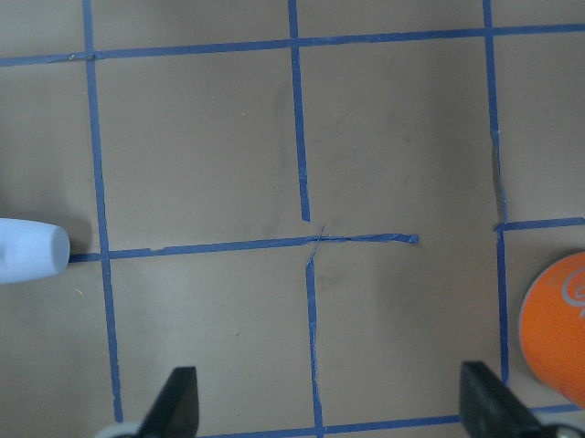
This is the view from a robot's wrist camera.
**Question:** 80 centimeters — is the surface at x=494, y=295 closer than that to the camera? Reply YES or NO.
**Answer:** YES.

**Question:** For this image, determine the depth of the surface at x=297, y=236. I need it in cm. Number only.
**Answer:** 51.5

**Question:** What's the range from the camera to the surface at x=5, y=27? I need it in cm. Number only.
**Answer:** 49.1

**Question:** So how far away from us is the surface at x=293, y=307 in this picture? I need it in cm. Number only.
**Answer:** 51.9

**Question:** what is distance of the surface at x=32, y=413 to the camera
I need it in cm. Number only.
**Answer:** 51.5

